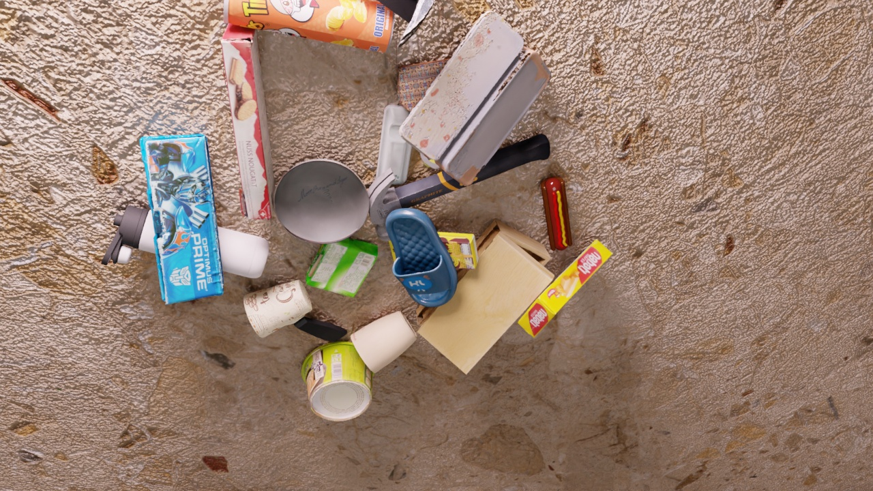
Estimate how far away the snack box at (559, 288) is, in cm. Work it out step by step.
Edges: (603, 245), (524, 329)
Actual span ≈ 20.5 cm
Span in the image = √((603 - 524)² + (329 - 245)²) = 115 px
Focal length ≈ 630 px
Depth = focal length · actual span / span in the image = 630 · 20.5 / 115 = 112.3 cm
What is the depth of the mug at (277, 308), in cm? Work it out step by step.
Edges: (247, 318), (308, 295)
Actual span ≈ 11.5 cm
Span in the image = √((308 - 247)² + (318 - 295)²) = 65 px
Depth = focal length · actual span / span in the image = 630 · 11.5 / 65 = 111.5 cm
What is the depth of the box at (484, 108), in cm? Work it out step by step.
Edges: (522, 38), (431, 163)
Actual span ≈ 22.3 cm
Span in the image = √((522 - 431)² + (163 - 38)²) = 155 px
Depth = focal length · actual span / span in the image = 630 · 22.3 / 155 = 90.6 cm
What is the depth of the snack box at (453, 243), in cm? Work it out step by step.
Edges: (390, 251), (477, 251)
Actual span ≈ 14.7 cm
Span in the image = 477 - 390 = 87 px
Depth = focal length · actual span / span in the image = 630 · 14.7 / 87 = 106.4 cm
